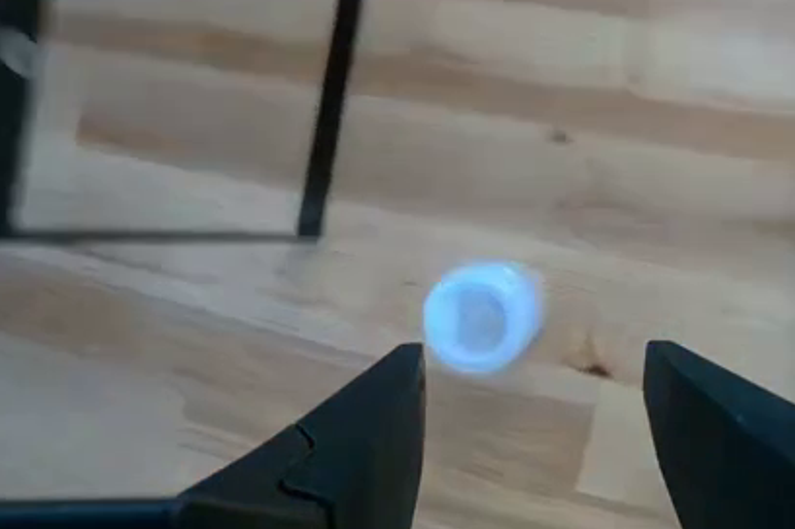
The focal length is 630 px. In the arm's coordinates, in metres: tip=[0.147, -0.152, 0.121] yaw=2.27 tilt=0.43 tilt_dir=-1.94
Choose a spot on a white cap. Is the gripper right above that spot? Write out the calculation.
White cap: at (483, 304)
Spot straight below the gripper: (590, 314)
Offset right in the image ~ -0.028 m
Offset up in the image ~ 0.007 m
Image right, in the arm's axes = (cos(yaw), sin(yaw)) = (cos(2.27), sin(2.27)) = (-0.644, 0.765)
Image up, in the arm's axes = (-sin(yaw), cos(yaw)) = (-0.765, -0.644)
Move = offset right * image right + offset up * image up = -0.028 * (-0.644, 0.765) + 0.007 * (-0.765, -0.644) = (0.013, -0.026) m
Goal = tip + move = (0.147, -0.152) + (0.013, -0.026) = (0.160, -0.178) m
Distance to move = sqrt(0.013**2 + (-0.026)**2) = 0.029 m
Lined up (within 0.02 m)? 0.029 >= 0.02, so no
